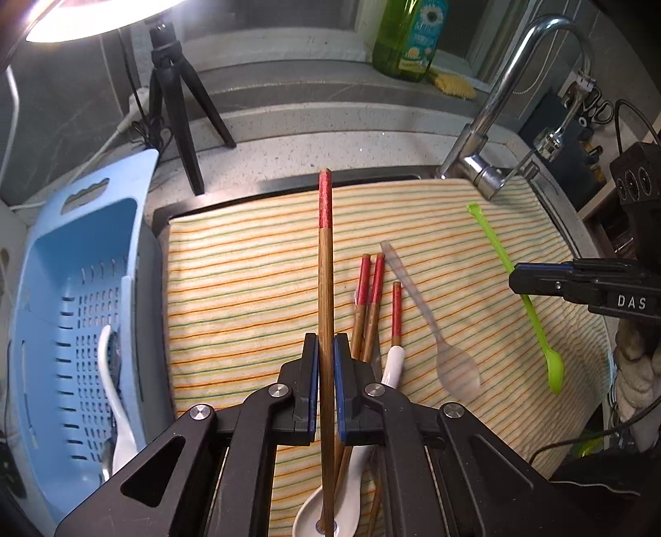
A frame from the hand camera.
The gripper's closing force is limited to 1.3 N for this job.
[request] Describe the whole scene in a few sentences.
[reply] A black gripper holds a wooden chopstick with a red end above a striped cloth spread over a sink area. More chopsticks and several spoons lie on the cloth, with a light blue plastic basket on the left. A chrome tap, a green bottle and a small black tripod stand around the back edge.
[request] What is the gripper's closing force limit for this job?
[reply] The closing force limit is 1.3 N.
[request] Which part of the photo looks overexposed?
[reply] The glowing lamp in the top left corner looks overexposed.
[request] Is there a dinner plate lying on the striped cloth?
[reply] No, there is no dinner plate on the cloth.
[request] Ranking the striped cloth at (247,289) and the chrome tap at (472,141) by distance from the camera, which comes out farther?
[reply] chrome tap
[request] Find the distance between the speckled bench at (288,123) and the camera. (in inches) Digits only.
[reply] 12.4
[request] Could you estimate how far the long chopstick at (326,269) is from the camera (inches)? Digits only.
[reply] 5.0
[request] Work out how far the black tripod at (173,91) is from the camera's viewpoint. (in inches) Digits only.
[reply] 6.6
